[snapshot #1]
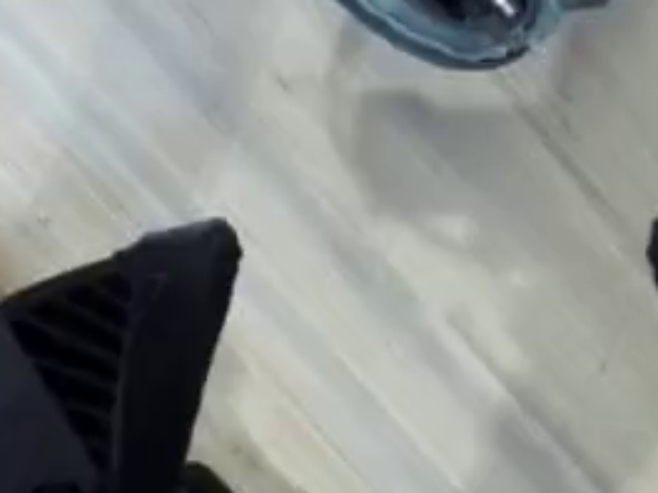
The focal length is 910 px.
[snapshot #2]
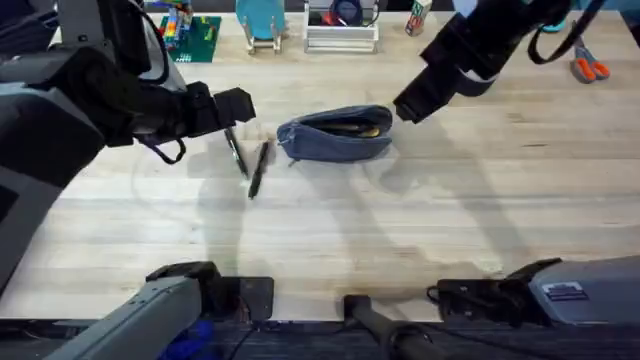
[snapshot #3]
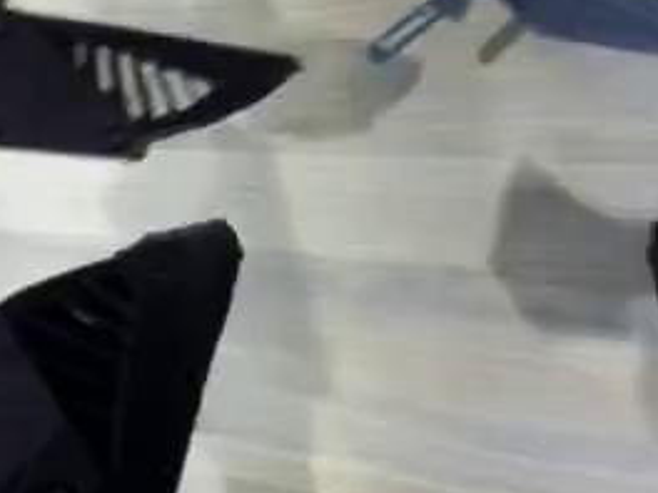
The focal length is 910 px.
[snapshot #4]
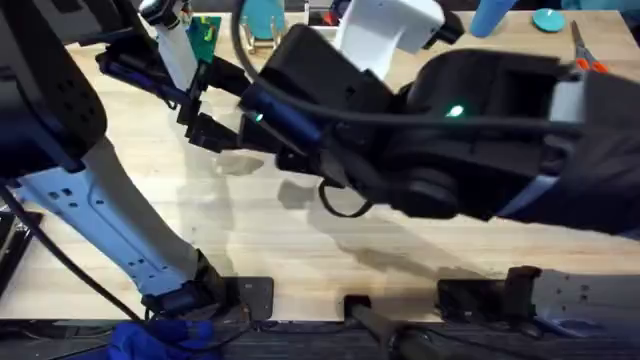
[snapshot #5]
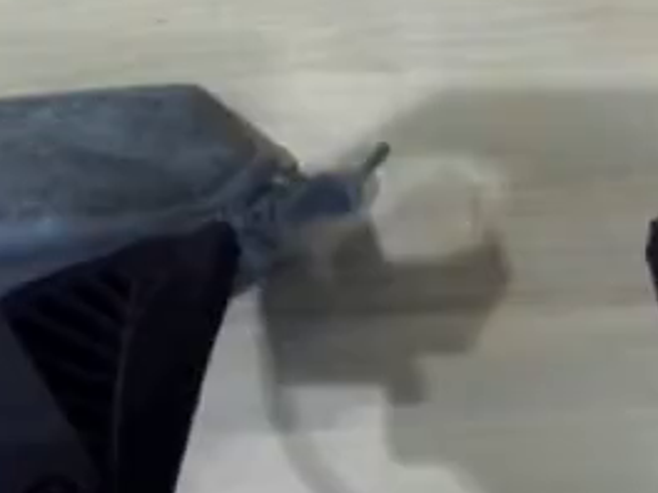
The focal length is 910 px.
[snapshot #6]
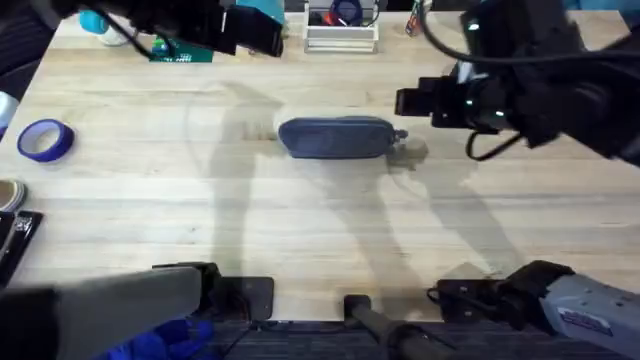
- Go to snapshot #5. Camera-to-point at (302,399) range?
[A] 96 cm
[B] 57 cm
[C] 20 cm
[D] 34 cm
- D
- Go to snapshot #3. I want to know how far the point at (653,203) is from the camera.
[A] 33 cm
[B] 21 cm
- A
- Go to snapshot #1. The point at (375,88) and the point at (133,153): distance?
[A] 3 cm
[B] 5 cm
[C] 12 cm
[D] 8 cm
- C
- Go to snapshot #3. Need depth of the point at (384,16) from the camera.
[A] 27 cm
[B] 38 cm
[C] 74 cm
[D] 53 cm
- B
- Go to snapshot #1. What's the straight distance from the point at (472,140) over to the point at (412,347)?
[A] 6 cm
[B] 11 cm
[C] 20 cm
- B
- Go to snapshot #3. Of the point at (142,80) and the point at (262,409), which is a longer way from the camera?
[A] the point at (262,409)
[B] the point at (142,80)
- A
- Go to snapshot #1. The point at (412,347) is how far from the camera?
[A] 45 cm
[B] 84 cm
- A
